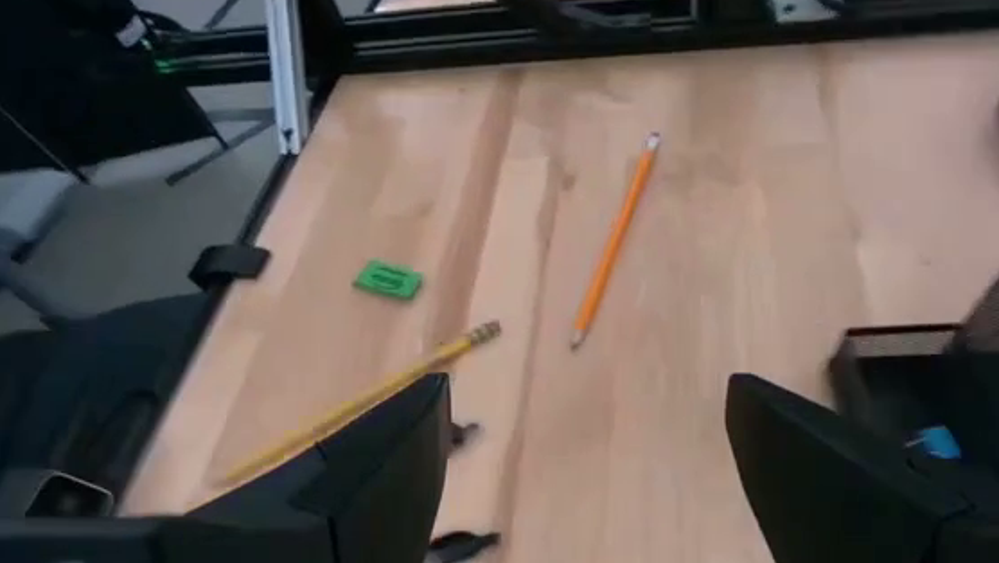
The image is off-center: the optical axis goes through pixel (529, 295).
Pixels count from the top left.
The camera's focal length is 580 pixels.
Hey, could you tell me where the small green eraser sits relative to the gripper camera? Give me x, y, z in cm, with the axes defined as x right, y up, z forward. (-9.3, 0.9, 38.7)
